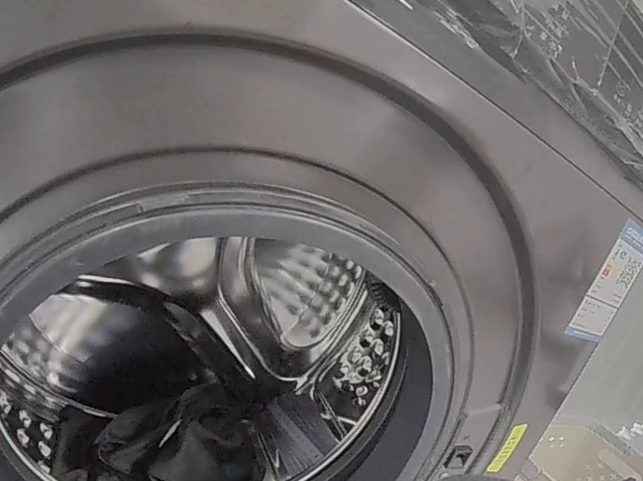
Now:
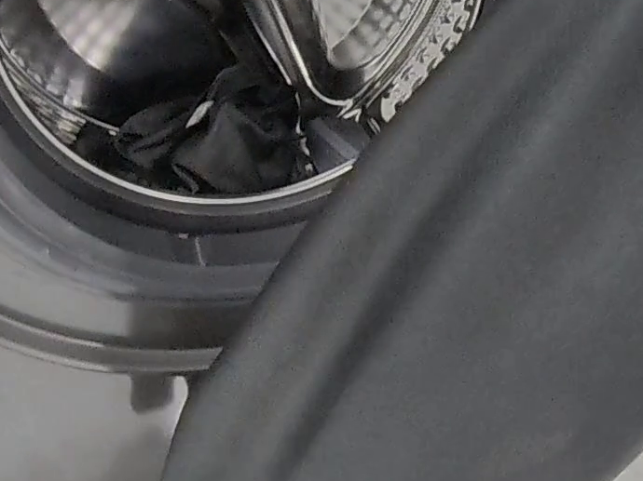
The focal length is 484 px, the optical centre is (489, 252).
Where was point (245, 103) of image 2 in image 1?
[208, 418]
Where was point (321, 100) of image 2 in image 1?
[278, 379]
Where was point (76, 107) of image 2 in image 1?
[59, 393]
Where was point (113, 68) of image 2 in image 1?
[90, 362]
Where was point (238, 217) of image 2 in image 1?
out of view
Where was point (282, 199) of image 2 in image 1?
out of view
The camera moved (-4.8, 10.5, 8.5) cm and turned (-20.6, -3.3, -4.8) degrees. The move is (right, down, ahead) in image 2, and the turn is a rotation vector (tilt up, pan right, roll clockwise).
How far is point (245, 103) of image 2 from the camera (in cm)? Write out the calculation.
Match in image 1: (208, 418)
Lens distortion: too large to triangulate
Depth ≈ 36.5 cm
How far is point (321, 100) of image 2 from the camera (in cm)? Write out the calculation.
Match in image 1: (278, 379)
Lens distortion: too large to triangulate
Depth ≈ 53.9 cm
